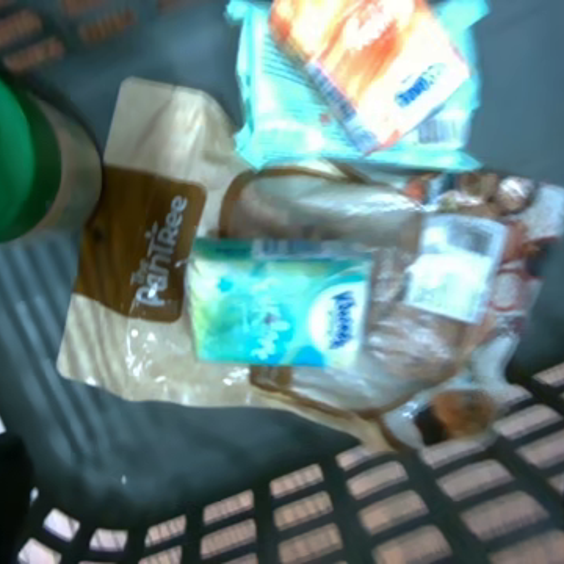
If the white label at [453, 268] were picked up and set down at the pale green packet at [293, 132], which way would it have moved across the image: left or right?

left

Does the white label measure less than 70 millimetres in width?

yes

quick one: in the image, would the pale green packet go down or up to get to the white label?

down

